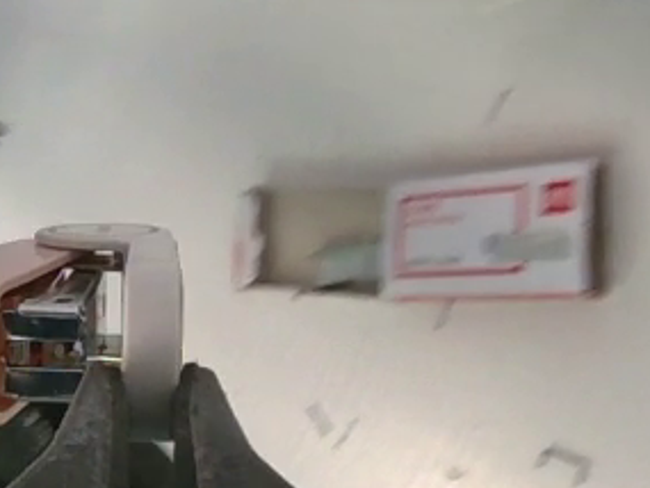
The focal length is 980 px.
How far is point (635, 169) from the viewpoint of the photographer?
0.29 m

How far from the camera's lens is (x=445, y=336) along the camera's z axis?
0.32m

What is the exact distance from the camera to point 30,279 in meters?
0.14

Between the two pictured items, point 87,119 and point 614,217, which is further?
point 87,119

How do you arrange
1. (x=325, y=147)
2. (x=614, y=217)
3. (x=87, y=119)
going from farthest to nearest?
(x=87, y=119)
(x=325, y=147)
(x=614, y=217)

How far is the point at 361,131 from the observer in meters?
0.36

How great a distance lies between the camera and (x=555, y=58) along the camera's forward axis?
31.4 centimetres

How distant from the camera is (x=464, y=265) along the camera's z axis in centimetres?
30.7

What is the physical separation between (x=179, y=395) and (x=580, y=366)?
0.637 feet

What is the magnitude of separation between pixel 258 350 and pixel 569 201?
0.13 metres

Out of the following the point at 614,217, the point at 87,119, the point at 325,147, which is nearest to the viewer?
the point at 614,217

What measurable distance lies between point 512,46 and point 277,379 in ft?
0.46

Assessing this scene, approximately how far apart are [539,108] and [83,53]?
0.784 ft

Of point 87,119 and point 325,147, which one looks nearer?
point 325,147

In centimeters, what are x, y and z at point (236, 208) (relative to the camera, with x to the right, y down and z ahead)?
(-3.6, -1.4, 38.9)

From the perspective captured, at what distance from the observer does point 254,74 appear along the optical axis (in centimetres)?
39.3

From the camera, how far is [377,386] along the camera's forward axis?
0.34 m

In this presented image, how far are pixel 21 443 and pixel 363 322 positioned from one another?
199 mm

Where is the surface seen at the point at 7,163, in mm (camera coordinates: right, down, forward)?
(-165, -42, 493)

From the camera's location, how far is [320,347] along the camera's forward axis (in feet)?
1.16

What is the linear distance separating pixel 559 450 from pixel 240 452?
210mm

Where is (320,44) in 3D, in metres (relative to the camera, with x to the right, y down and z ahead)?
(-0.003, -0.074, 0.373)

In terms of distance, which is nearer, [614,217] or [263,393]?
[614,217]
